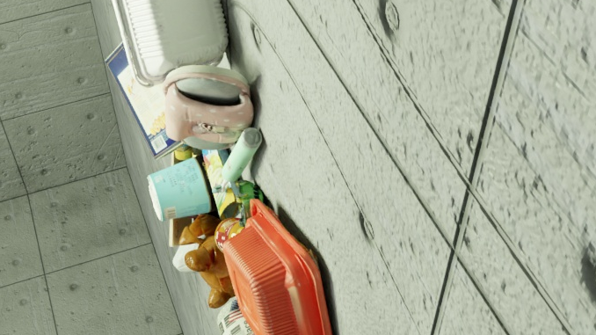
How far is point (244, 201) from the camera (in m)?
1.043
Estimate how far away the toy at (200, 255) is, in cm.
135.1
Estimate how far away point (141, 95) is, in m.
1.195
